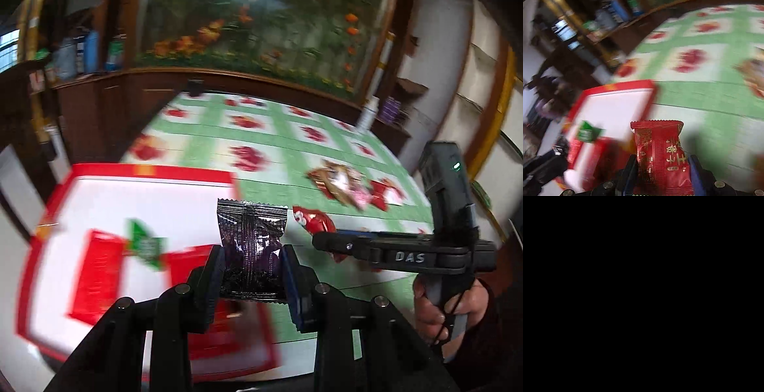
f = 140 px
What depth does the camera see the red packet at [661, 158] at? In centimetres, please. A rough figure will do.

Around 10 cm.

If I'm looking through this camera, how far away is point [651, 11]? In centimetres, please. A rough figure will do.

Around 128 cm.

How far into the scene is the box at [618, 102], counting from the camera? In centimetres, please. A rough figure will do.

Around 32 cm.

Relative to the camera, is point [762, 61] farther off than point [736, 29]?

Nope.

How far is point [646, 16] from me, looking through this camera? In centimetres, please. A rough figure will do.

Around 133 cm.

